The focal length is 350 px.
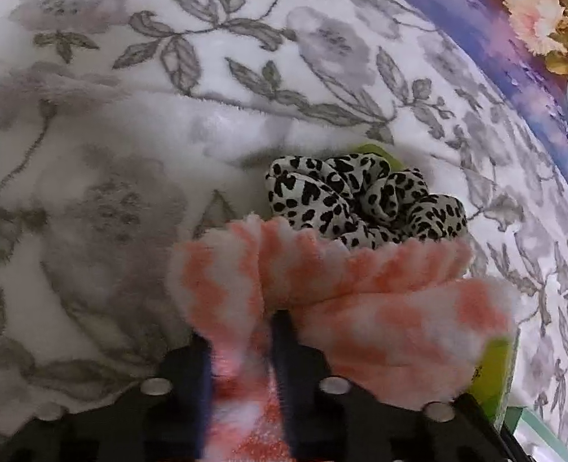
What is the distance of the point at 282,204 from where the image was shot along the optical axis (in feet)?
0.412

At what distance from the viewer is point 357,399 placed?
7.4 cm

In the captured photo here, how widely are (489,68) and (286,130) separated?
0.969 feet

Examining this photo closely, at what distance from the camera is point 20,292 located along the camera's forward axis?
10.0 cm

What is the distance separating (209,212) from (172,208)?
1.5cm

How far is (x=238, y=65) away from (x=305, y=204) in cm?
9.5

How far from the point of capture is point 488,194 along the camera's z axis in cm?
20.6

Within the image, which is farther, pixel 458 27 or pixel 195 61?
pixel 458 27

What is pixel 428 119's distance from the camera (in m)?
0.222

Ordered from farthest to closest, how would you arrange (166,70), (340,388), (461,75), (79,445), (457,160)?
(461,75) → (457,160) → (166,70) → (340,388) → (79,445)

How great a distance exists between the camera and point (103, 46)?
0.140 metres

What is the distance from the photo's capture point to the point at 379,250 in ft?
0.374

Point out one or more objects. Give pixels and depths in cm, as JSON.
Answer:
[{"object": "floral blanket", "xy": [16, 127], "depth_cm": 11.2}, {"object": "folded orange-and-white fuzzy cloth", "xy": [354, 296], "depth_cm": 11.0}, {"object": "leopard-print scrunchie", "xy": [365, 195], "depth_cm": 14.4}]

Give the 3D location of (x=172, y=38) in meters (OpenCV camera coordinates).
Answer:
(-0.057, -0.104, 0.158)

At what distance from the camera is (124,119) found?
128 mm

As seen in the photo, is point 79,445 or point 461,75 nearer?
point 79,445

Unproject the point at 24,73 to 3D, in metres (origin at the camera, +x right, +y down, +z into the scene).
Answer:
(-0.112, -0.071, 0.109)

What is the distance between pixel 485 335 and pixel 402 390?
0.113 feet
